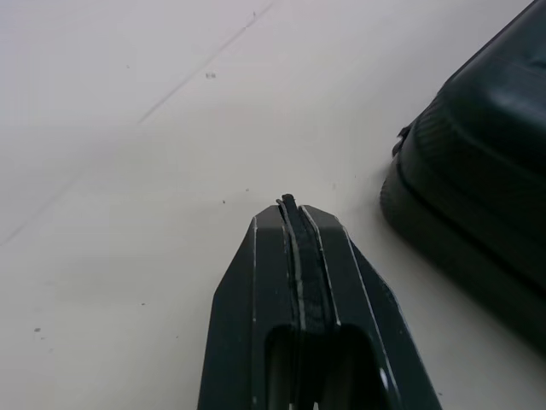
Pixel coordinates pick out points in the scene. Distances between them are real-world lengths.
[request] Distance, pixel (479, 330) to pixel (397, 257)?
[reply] 3.1 centimetres.
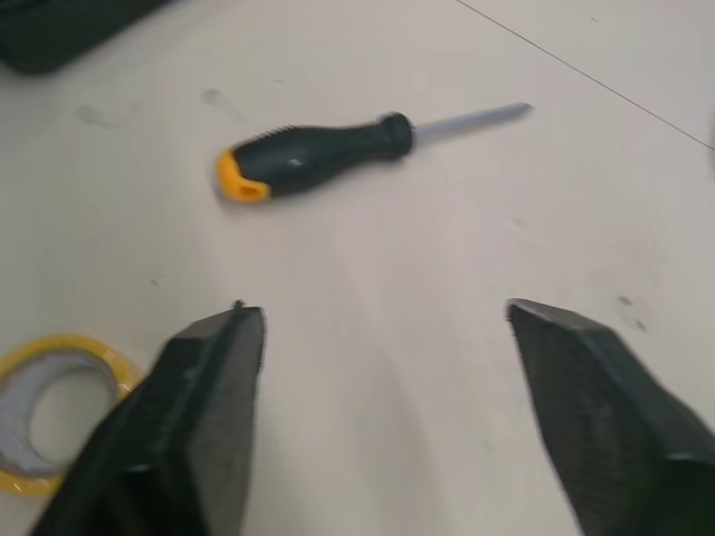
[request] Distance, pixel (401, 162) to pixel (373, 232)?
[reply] 4.0 centimetres.
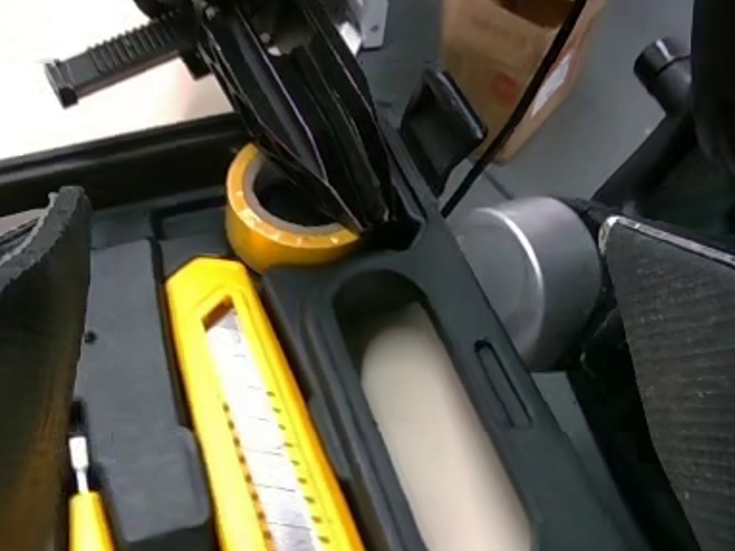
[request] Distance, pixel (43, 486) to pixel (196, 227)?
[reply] 18.4 centimetres.
